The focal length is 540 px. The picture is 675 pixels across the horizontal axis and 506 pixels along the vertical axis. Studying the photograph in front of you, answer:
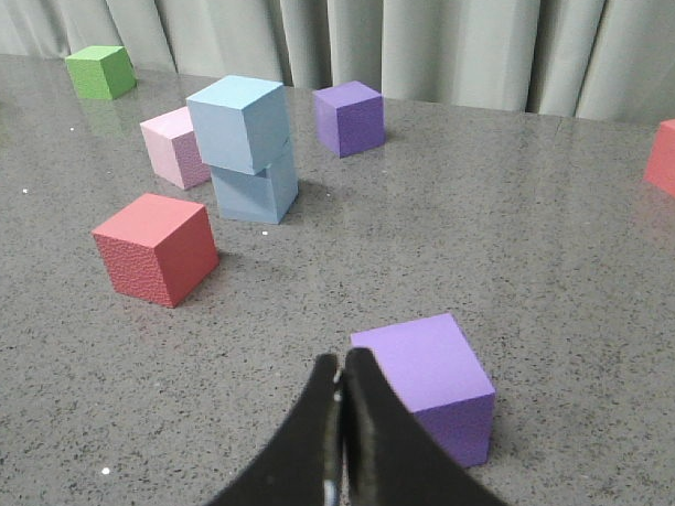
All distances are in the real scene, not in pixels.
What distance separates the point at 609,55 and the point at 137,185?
21.46 inches

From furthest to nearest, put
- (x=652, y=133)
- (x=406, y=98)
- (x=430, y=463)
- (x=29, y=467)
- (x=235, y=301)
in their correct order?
1. (x=406, y=98)
2. (x=652, y=133)
3. (x=235, y=301)
4. (x=29, y=467)
5. (x=430, y=463)

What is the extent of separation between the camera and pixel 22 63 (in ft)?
3.24

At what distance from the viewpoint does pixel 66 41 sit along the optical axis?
0.98 meters

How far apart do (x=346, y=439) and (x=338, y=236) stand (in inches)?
15.64

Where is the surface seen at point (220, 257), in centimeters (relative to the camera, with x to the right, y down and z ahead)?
(-10.3, 0.4, 47.7)

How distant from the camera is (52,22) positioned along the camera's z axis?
3.152ft

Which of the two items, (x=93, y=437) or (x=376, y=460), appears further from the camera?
(x=93, y=437)

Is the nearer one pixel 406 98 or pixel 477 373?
pixel 477 373

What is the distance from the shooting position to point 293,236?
497 mm

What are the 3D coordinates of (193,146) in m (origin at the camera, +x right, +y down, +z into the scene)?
(-0.149, -0.111, 0.563)

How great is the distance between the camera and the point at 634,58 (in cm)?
61.0

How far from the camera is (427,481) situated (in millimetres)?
69

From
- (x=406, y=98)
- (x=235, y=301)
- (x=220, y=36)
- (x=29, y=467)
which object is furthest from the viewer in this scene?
(x=220, y=36)

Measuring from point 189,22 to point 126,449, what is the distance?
0.70 m

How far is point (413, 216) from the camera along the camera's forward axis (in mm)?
509

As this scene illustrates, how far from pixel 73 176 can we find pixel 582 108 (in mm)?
604

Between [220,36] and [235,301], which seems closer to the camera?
[235,301]

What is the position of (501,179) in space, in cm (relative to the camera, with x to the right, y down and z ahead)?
(16.7, -7.5, 55.4)

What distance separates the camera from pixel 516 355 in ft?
1.21

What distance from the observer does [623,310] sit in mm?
395

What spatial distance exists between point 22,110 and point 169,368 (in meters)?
0.61

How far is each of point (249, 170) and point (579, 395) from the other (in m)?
0.30
